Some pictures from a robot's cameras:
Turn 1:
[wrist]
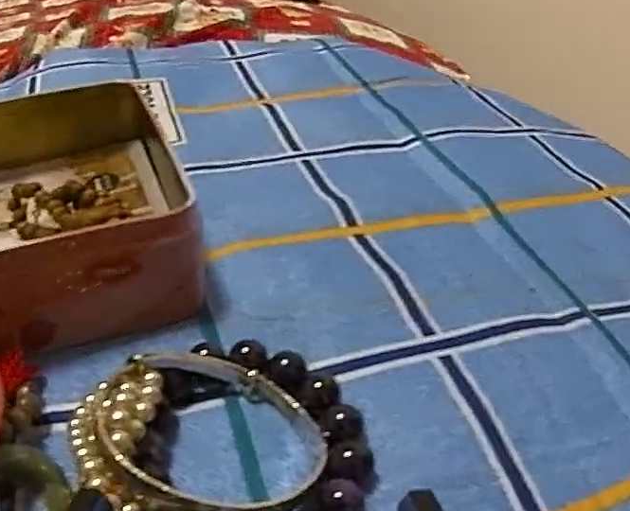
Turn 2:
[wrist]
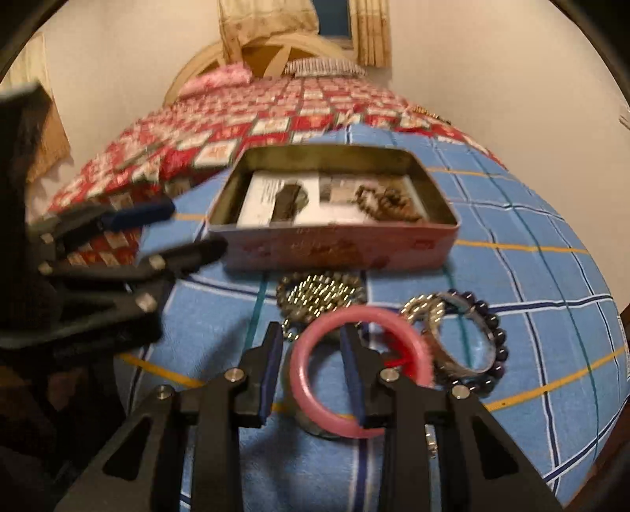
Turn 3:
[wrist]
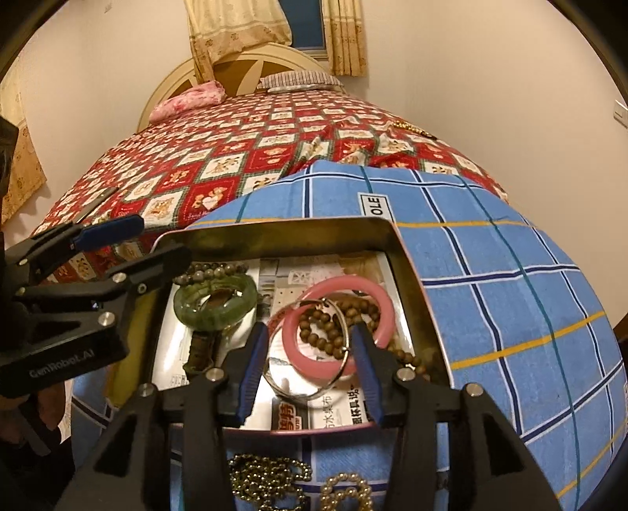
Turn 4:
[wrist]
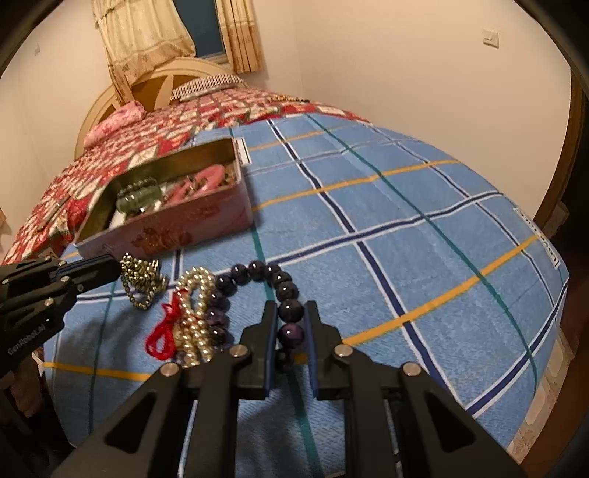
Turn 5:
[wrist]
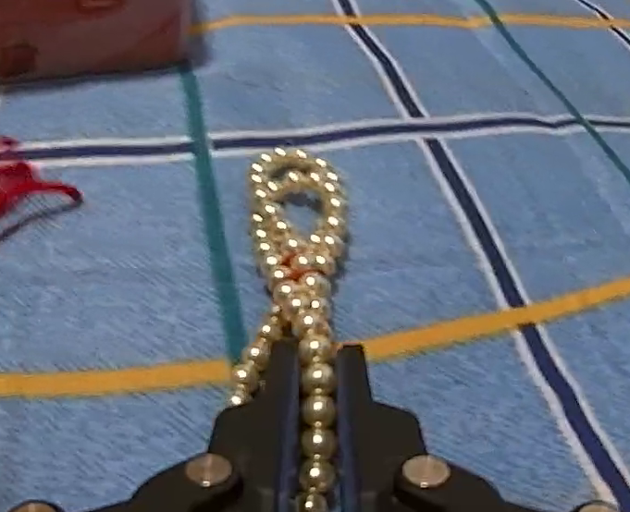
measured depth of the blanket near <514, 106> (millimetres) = 212
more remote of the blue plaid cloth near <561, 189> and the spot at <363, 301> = blue plaid cloth near <561, 189>
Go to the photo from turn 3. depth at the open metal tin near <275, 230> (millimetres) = 191
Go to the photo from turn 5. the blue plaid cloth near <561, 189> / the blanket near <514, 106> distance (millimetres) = 47
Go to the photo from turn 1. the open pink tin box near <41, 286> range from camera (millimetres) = 184
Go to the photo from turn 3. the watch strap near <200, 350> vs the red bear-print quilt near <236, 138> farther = red bear-print quilt
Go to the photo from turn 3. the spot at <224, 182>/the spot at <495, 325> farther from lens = spot at <224, 182>
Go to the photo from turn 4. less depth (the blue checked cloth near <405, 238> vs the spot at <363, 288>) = spot at <363, 288>
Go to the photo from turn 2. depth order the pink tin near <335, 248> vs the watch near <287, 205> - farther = watch
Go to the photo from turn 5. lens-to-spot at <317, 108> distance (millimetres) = 195
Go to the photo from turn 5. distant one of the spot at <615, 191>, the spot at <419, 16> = spot at <419, 16>
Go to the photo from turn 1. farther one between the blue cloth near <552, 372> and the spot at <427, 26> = spot at <427, 26>
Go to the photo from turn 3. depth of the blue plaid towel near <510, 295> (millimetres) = 165
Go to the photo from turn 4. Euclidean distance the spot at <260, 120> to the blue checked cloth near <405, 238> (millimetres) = 445
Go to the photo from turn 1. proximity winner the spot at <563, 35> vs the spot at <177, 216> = spot at <177, 216>
